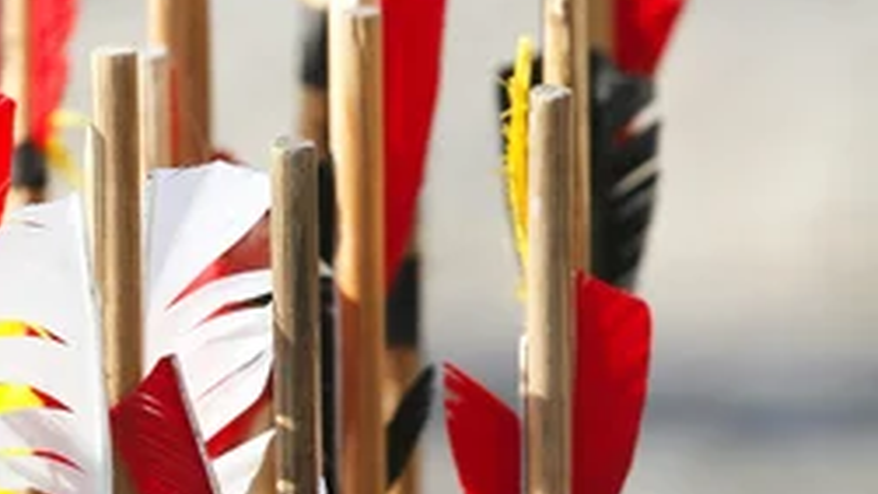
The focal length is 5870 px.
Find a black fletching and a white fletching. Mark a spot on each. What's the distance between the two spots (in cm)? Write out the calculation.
Black fletching: pixel (613, 166), depth ~ 153.4 cm
White fletching: pixel (75, 362), depth ~ 137.6 cm
Difference across the image ~ 14.8 cm
Depth difference = 153.4 - 137.6 = 15.8 cm
Total distance = sqrt(difference across the image**2 + depth difference**2) = sqrt(14.8**2 + 15.8**2) = 21.6 cm
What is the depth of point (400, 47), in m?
1.480
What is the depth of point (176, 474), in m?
1.367
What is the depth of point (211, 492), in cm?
137.1
